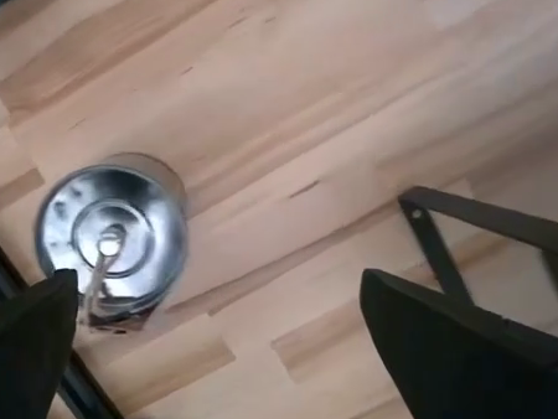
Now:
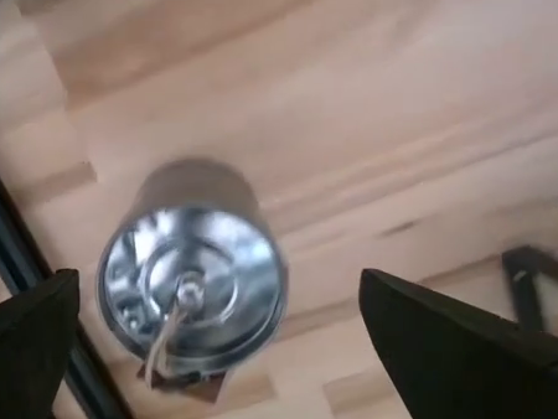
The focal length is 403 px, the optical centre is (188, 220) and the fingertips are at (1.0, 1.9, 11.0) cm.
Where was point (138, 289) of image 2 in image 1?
[69, 245]
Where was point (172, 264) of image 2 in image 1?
[95, 225]
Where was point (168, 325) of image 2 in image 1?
[96, 275]
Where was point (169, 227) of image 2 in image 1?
[87, 194]
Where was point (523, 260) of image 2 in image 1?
[417, 200]
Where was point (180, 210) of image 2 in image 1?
[92, 176]
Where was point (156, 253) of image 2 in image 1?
[80, 218]
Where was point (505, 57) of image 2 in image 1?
[359, 35]
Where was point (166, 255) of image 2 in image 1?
[88, 218]
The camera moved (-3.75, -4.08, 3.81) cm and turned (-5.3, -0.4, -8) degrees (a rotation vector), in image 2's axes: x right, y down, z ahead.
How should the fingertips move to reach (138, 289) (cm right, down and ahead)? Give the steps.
Same point in image 1: (69, 245)
Lens distortion: small
Without the rotation = (69, 245) rotated by (5.3, 0.4, 8) degrees = (72, 191)
Shift in y = 191 - 289 = -98 px
Pixels from centre = 191 - 220 = -29 px
Depth = (focal length * move down - pixels from centre * move ahead) / shift = (403 * (-4.08) - (-29) * 3.81) / (-98) = (-1644.24 - (-110.49)) / (-98) = -1533.75 / (-98) = 15.7 cm
Right of the camera = (x - centre x) * depth / focal length = (138 - 188) * 15.7 / 403 = -1.9 cm
Down from the camera = (y - centre y) * depth / focal length = (289 - 220) * 15.7 / 403 = 2.7 cm
Offset = (right, down, depth) - fingertips = (-1.9, 2.7, 15.7) - (1.0, 1.9, 11.0) = (-2.9, 0.8, 4.7) cm
Would closing now pinch that exact spot? no
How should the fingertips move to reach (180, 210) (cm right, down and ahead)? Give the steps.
Same point in image 1: (92, 176)
Lens distortion: small
Without the rotation = (92, 176) rotated by (5.3, 0.4, 8) degrees = (103, 125)
Shift in y = 125 - 210 = -85 px
Pixels from centre = 125 - 220 = -95 px
Depth = (focal length * move down - pixels from centre * move ahead) / shift = (403 * (-4.08) - (-95) * 3.81) / (-85) = (-1644.24 - (-361.95)) / (-85) = -1282.29 / (-85) = 15.1 cm
Right of the camera = (x - centre x) * depth / focal length = (180 - 188) * 15.1 / 403 = -0.3 cm
Down from the camera = (y - centre y) * depth / focal length = (210 - 220) * 15.1 / 403 = -0.4 cm
Offset = (right, down, depth) - fingertips = (-0.3, -0.4, 15.1) - (1.0, 1.9, 11.0) = (-1.3, -2.3, 4.1) cm
Would closing now pinch that exact spot? no
